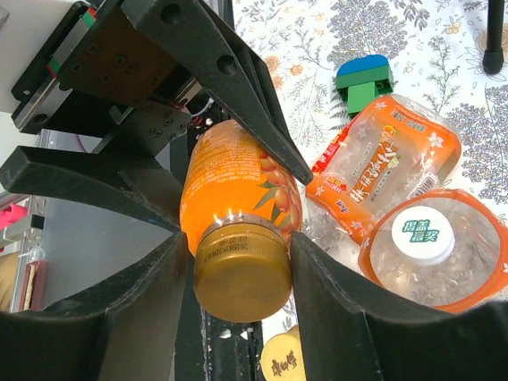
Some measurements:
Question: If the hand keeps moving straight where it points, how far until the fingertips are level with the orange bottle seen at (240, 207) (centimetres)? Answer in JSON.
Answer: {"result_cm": 1.2}

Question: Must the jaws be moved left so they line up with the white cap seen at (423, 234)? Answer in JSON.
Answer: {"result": false}

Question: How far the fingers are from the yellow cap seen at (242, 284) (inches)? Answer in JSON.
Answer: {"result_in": 0.8}

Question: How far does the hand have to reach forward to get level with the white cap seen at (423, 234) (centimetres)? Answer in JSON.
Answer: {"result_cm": 2.2}

